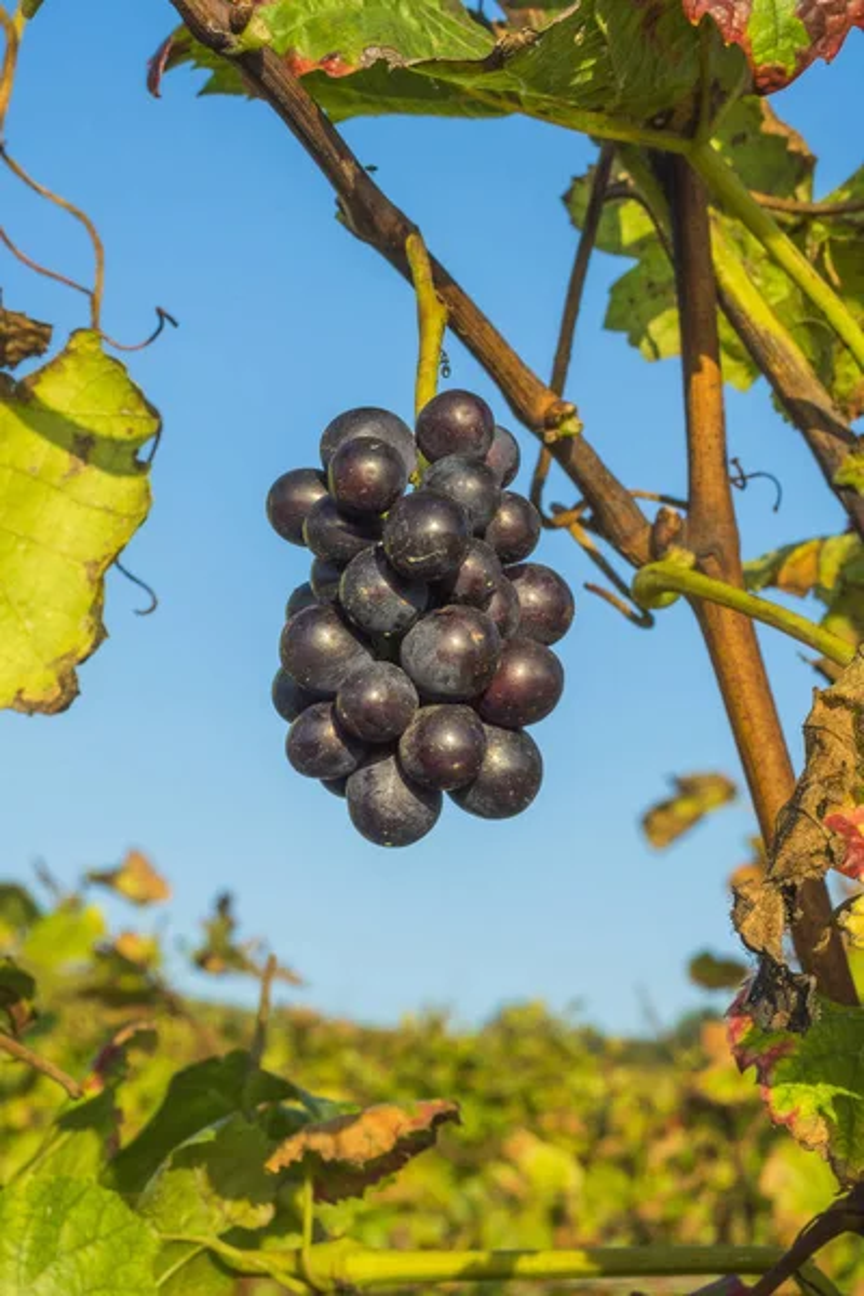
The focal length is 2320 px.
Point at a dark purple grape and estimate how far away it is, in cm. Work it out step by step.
Position in the image: (504, 776)
Edges: (480, 817), (528, 735)
Size in the image = √((528 - 480)² + (817 - 735)²) = 95 px
Actual size ≈ 1.7 cm
Distance = focal length · actual size / size in the image = 2320 · 1.7 / 95 = 41.5 cm
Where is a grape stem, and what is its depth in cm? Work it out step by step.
Position in the image: (735, 601)
Edges: (638, 573), (854, 649)
Size in the image = √((854 - 638)² + (649 - 573)²) = 229 px
Actual size ≈ 4.3 cm
Distance = focal length · actual size / size in the image = 2320 · 4.3 / 229 = 43.6 cm
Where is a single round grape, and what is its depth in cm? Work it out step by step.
Position in the image: (389, 804)
Edges: (353, 774), (426, 832)
Size in the image = √((426 - 353)² + (832 - 774)²) = 93 px
Actual size ≈ 1.7 cm
Distance = focal length · actual size / size in the image = 2320 · 1.7 / 93 = 42.4 cm
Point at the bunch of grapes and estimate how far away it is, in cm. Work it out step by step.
Position in the image: (415, 621)
Edges: (420, 413), (424, 832)
Size in the image = √((424 - 420)² + (832 - 413)²) = 419 px
Actual size ≈ 7.5 cm
Distance = focal length · actual size / size in the image = 2320 · 7.5 / 419 = 41.5 cm
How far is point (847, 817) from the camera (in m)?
0.39
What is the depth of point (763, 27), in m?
0.43
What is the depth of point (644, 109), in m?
0.47
